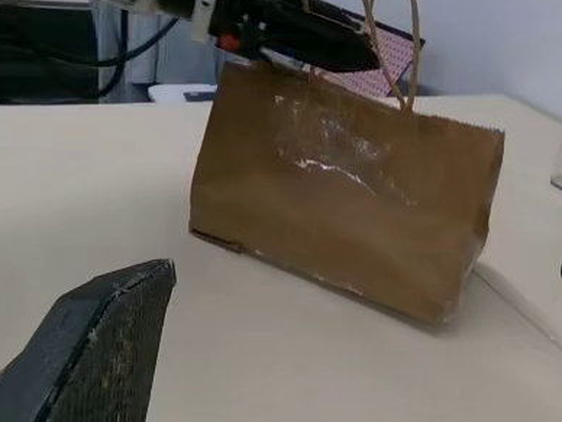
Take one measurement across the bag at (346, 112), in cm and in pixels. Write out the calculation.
Actual span ≈ 18.7 cm
Edges: (226, 66), (498, 170)
Span in the image = √((498 - 226)² + (170 - 66)²) = 291 px
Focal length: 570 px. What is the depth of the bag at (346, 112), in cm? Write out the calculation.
Depth = focal length × actual span / span in the image = 570 × 18.7 / 291 = 36.6 cm
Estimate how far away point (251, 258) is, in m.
0.398
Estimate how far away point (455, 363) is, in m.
0.330
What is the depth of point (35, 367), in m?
0.064
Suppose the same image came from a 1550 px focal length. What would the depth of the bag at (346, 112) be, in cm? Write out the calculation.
Depth = focal length × actual span / span in the image = 1550 × 18.7 / 291 = 99.6 cm
